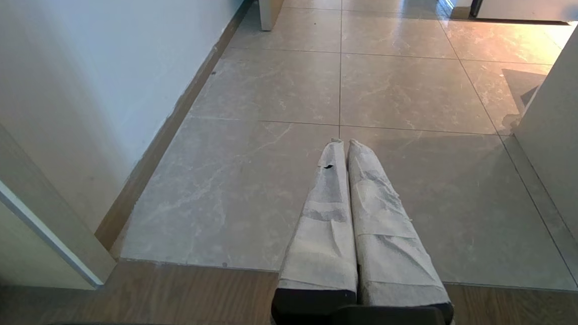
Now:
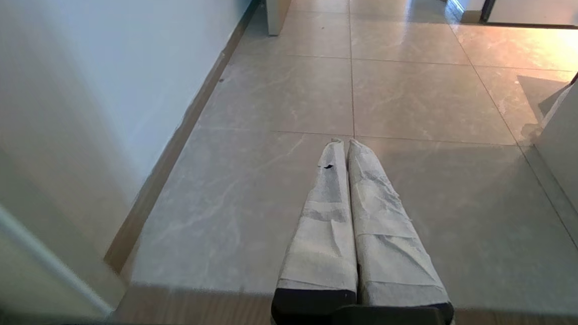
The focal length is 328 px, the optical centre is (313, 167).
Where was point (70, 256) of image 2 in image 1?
[61, 227]
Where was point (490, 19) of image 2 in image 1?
[479, 15]
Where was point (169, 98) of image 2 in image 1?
[160, 87]
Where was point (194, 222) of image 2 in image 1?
[182, 203]
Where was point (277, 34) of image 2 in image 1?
[269, 29]
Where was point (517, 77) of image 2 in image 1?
[502, 70]
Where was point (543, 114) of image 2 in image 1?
[524, 105]
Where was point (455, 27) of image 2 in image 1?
[444, 23]
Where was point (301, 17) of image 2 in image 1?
[294, 14]
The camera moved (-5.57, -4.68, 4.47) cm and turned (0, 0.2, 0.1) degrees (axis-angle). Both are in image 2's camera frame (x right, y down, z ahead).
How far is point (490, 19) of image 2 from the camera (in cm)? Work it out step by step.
Match in image 1: (479, 15)
Lens distortion: small
Corrected for the turn = (479, 15) rotated by (0, -0.2, -0.1) degrees = (477, 15)
Shift in x = 477 - 490 = -13 px
Pixels from centre = 477 - 313 = 164 px
Depth = (focal length * move right - pixels from centre * move ahead) / shift = (328 * (-5.57) - 164 * 4.47) / (-13) = (-1826.96 - 733.08) / (-13) = -2560.04 / (-13) = 196.9 cm
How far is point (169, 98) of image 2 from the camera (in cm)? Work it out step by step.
Match in image 1: (160, 87)
Lens distortion: small
Corrected for the turn = (160, 87) rotated by (0, -0.2, -0.1) degrees = (158, 87)
Shift in x = 158 - 169 = -11 px
Pixels from centre = 158 - 313 = -155 px
Depth = (focal length * move right - pixels from centre * move ahead) / shift = (328 * (-5.57) - (-155) * 4.47) / (-11) = (-1826.96 - (-692.85)) / (-11) = -1134.11 / (-11) = 103.1 cm
